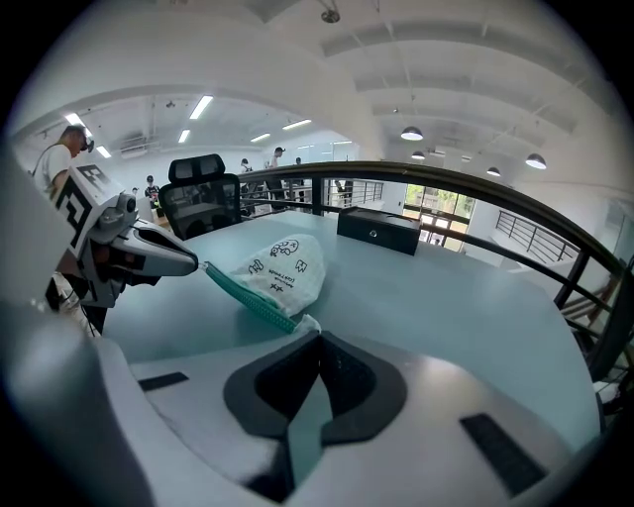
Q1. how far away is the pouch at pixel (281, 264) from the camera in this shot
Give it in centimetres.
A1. About 21.8 centimetres.

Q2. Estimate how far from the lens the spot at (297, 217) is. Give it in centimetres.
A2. About 69.4 centimetres.

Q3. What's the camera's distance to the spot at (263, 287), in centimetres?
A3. About 20.1 centimetres.

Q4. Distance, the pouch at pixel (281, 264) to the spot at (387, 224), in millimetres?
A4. About 310 millimetres.

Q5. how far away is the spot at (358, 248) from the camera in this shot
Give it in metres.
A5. About 0.406 metres.

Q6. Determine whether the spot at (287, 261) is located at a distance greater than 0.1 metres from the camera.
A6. Yes.

